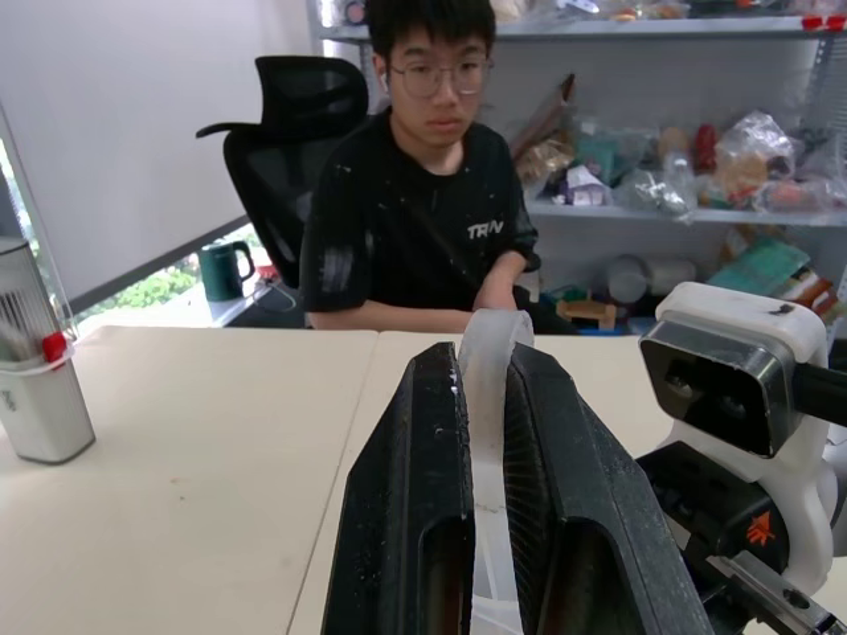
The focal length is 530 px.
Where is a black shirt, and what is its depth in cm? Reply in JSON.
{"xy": [401, 234], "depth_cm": 89.4}
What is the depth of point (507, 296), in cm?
93.5
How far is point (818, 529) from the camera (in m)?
0.165
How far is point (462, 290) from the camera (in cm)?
94.7
